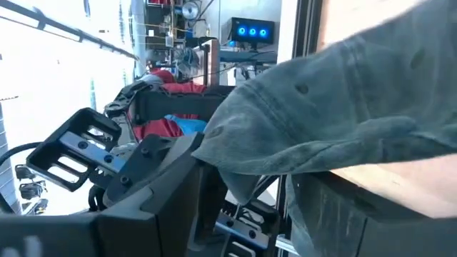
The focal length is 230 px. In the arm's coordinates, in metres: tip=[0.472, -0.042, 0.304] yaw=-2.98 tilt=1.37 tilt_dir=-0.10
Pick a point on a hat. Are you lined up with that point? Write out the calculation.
Hat: pixel (335, 107)
Where the gripper would land if it went straight down: right of the image
Gap right in the image ≈ 0.014 m (measured in the arm's xy plane; from this camera angle, the point appears left of the landing spot)
Gap up in the image ≈ 0.028 m
Image right, in the arm's axes = (cos(yaw), sin(yaw)) = (cos(-2.98), sin(-2.98)) = (-0.987, -0.161)
Image up, in the arm's axes = (-sin(yaw), cos(yaw)) = (0.161, -0.987)
Move = gap right × image right + gap up × image up = 0.014 × (-0.987, -0.161) + 0.028 × (0.161, -0.987) = (-0.009, -0.030) m
New position = tip + move = (0.472, -0.042) + (-0.009, -0.030) = (0.463, -0.072) m
Length of the move = √((-0.009)² + (-0.030)²) = 0.031 m
Lined up (within 0.02 m)? 0.031 ≥ 0.02, so no
